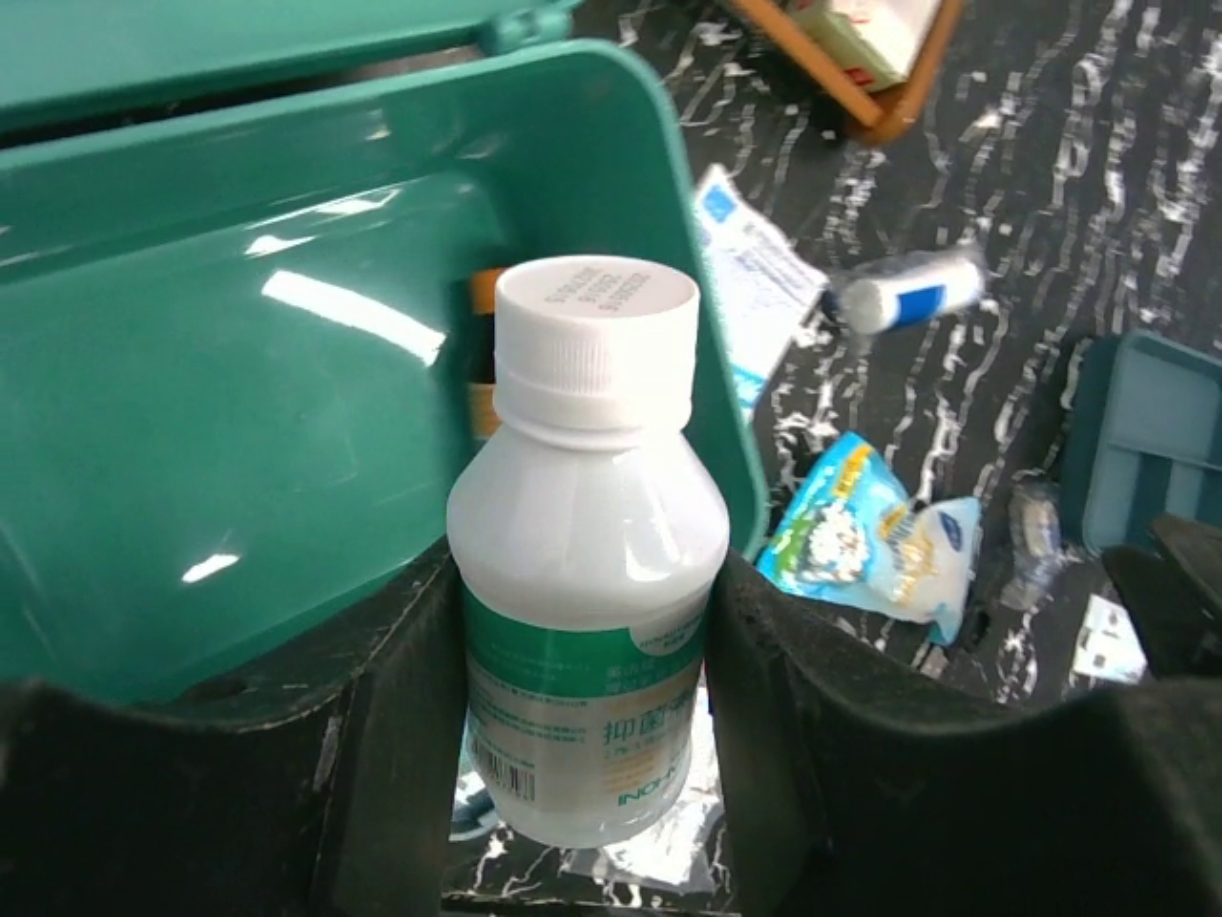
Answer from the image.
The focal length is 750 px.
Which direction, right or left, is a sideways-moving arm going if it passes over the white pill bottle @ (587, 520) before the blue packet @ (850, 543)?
right
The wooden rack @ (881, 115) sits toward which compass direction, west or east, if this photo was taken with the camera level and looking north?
east
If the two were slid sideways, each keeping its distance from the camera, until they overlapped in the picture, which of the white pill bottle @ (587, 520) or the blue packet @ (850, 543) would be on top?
the white pill bottle
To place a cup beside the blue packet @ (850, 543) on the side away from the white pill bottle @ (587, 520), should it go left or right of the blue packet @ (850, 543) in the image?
right
